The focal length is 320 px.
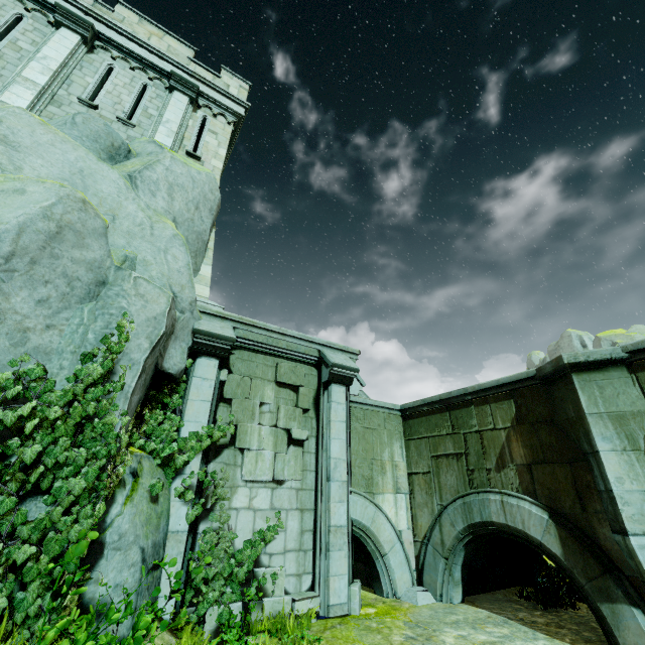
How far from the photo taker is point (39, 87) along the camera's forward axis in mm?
8273

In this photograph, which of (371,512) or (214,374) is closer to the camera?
(214,374)

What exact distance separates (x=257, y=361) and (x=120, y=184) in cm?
488

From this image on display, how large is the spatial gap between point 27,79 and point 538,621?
56.7 ft

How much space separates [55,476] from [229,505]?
361 cm

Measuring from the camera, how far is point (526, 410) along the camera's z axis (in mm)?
7320

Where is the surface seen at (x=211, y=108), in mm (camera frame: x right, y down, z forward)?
(-4036, -7761, 11688)

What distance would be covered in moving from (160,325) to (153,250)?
6.87 ft

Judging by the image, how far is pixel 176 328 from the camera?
250 inches

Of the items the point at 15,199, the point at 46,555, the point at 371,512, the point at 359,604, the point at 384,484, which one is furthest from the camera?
the point at 384,484

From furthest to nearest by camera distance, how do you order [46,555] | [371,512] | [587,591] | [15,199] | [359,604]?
1. [371,512]
2. [359,604]
3. [587,591]
4. [15,199]
5. [46,555]

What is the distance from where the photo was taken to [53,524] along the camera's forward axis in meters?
3.53

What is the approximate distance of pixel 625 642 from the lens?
5.06m

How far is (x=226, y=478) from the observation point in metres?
6.73

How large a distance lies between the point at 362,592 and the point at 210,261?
9.66m

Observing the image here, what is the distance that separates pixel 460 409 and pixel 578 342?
40.4 metres

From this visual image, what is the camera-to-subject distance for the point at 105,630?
402 cm

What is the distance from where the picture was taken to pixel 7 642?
297 centimetres

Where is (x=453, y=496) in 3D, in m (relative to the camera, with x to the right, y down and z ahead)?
(3.34, 4.46, 8.27)

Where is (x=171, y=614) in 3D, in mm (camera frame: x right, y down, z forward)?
(-2416, 4679, 5172)

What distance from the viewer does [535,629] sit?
20.7 feet

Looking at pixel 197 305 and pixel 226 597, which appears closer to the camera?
pixel 226 597

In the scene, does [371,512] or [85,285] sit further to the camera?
[371,512]
